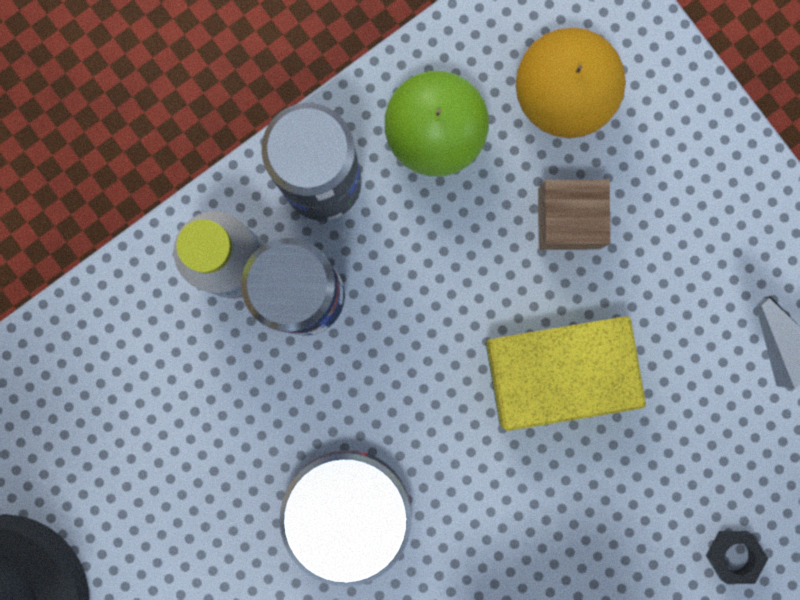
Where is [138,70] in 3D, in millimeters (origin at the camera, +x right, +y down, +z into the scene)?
(-348, -305, 1570)

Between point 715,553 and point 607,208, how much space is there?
23.7cm

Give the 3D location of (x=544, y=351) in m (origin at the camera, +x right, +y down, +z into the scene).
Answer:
(0.093, 0.033, 0.757)

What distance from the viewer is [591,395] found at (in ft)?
2.480

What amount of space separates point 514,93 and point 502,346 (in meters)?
0.177

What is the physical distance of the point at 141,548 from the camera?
0.789 metres

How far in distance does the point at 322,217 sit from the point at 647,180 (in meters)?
0.222

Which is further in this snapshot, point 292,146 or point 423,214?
point 423,214

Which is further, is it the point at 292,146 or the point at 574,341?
the point at 574,341

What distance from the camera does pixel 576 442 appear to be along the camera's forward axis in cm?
79.3

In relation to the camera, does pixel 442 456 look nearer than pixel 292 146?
No

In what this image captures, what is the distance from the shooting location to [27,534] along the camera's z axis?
757 millimetres

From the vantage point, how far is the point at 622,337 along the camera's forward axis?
75.8 cm

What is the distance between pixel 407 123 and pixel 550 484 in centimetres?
25.8

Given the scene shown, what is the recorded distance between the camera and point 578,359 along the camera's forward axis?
2.484 ft

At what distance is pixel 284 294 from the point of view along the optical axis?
663 mm

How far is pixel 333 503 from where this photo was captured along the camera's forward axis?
75.6cm
